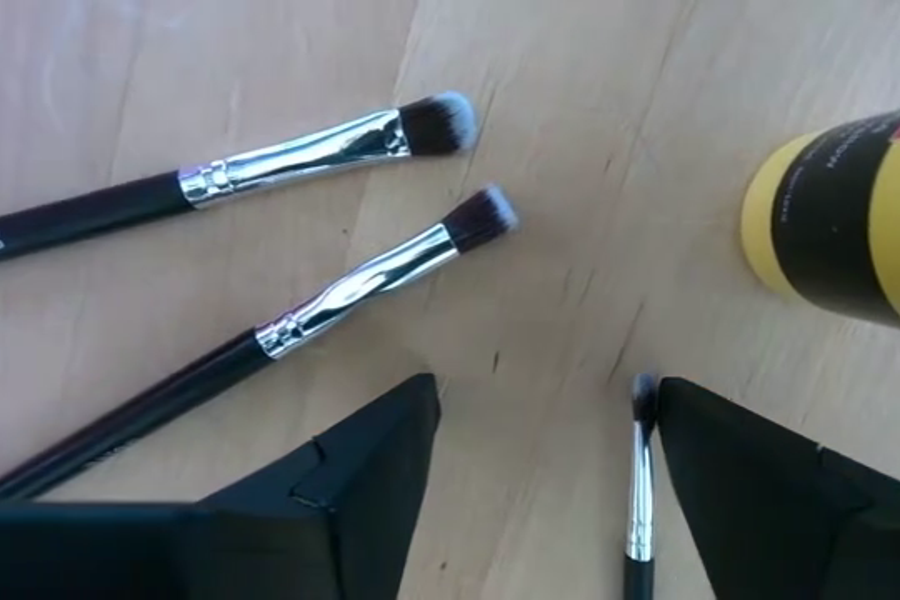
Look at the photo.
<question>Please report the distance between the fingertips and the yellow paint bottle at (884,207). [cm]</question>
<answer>Roughly 6.6 centimetres.</answer>
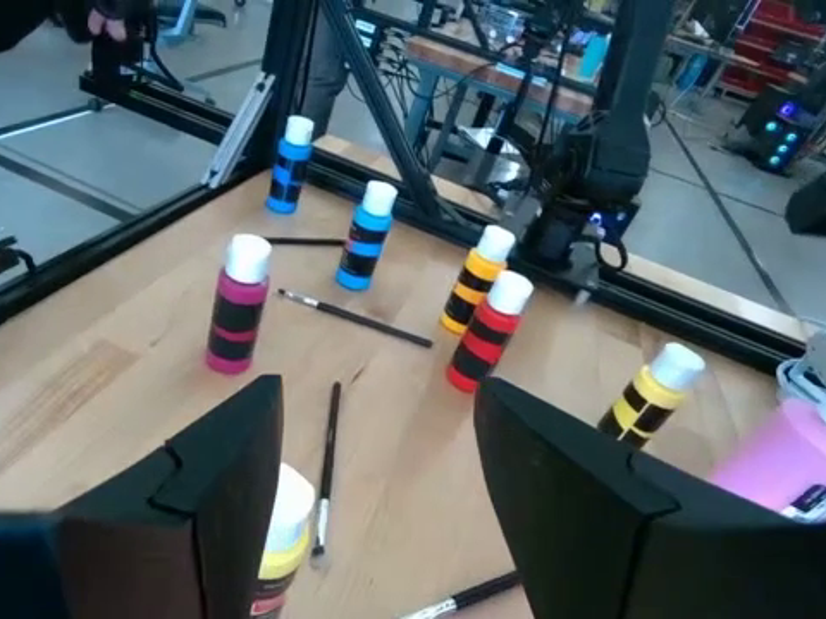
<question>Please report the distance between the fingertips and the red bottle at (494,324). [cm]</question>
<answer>Roughly 32.1 centimetres.</answer>
